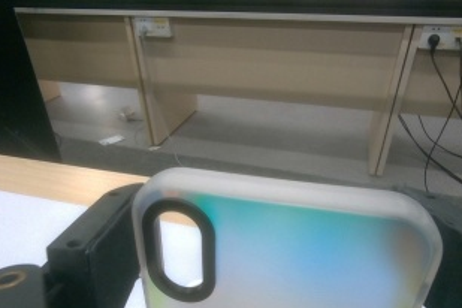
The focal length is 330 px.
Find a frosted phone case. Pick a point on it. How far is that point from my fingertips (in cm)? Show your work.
Where the fingertips would meet: at (262, 198), depth ~ 11.2 cm
Frosted phone case: at (323, 251), depth ~ 7.4 cm
Forward = object depth - fingertip depth = 7.4 - 11.2 = -3.8 cm
Right of the fingertips ~ 1.1 cm
Down from the fingertips ~ 1.0 cm
Distance = sqrt(forward**2 + right**2 + down**2) = sqrt((-3.8)**2 + 1.1**2 + 1.0**2) = 4.1 cm
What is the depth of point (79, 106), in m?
2.33
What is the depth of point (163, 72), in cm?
157.2
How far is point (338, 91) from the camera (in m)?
1.40
